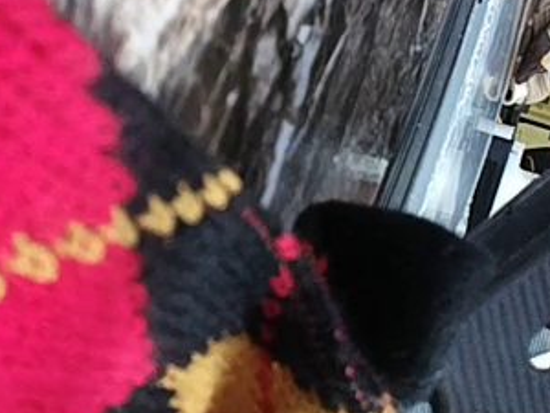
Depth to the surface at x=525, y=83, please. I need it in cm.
around 61.9 centimetres
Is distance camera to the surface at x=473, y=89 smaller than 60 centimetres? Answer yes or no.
yes
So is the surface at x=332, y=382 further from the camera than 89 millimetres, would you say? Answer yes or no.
no
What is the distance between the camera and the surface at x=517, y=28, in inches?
around 20.6 inches
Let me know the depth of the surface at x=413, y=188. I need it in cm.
around 22.3 centimetres
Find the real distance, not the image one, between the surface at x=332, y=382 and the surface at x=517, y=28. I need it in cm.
around 53.4 centimetres
